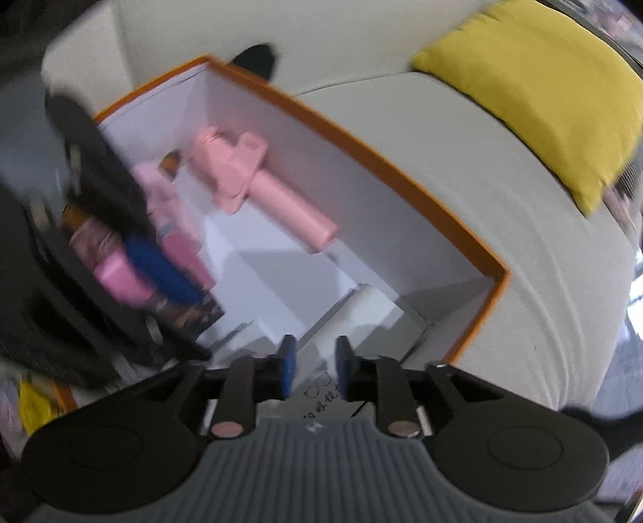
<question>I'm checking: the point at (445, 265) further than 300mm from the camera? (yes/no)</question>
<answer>No</answer>
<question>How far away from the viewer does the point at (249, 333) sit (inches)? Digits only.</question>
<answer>9</answer>
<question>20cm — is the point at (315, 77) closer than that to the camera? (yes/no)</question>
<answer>No</answer>
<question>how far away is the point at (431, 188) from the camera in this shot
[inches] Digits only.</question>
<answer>13</answer>
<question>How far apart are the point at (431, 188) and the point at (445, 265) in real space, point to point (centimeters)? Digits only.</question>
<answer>18</answer>
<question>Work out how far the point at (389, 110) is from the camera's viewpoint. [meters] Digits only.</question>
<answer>0.39</answer>
